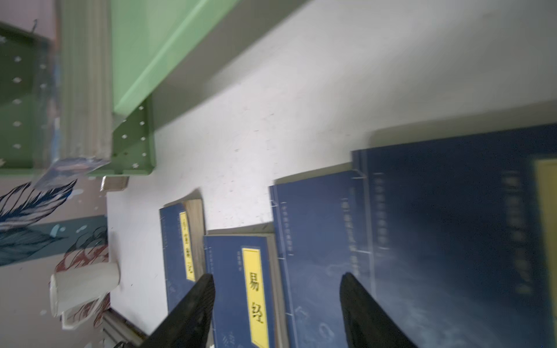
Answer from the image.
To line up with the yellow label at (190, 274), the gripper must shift left.
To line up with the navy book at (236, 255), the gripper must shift left.
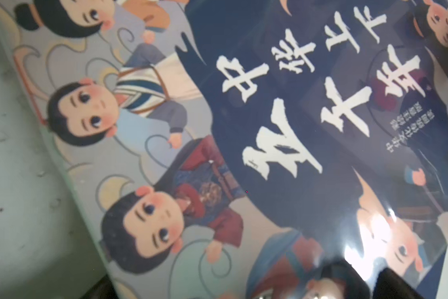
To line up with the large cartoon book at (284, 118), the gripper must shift right.
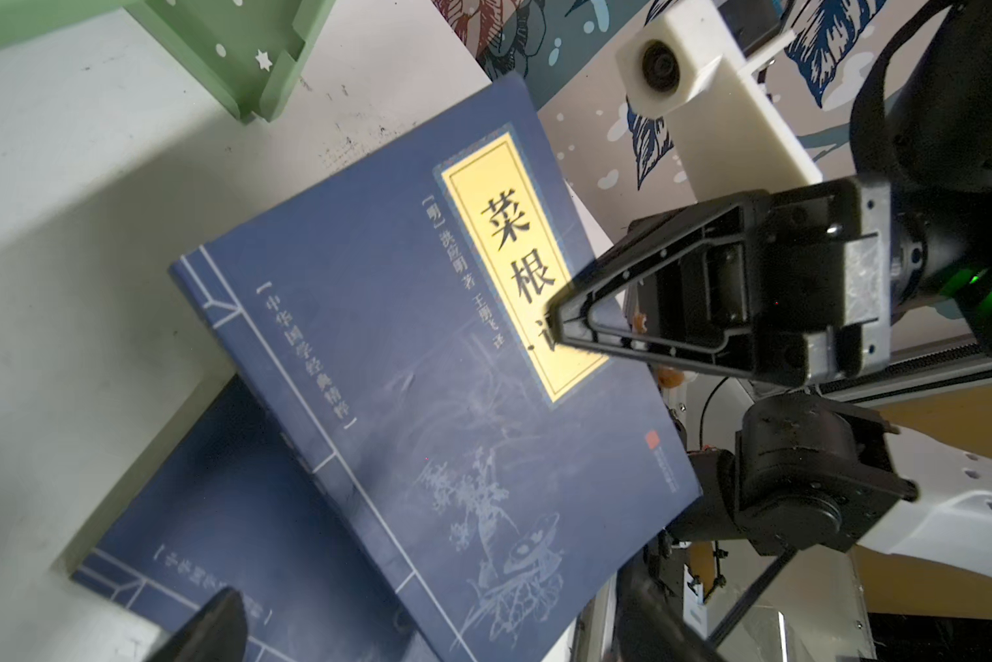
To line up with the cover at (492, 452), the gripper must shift right.
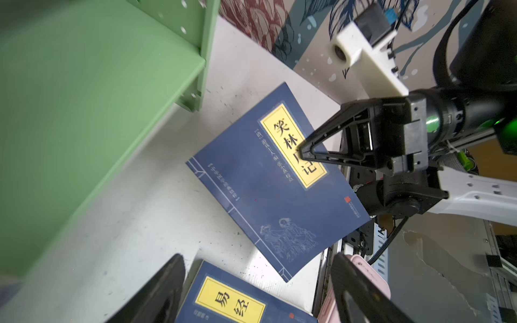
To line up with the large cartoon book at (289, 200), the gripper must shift right.
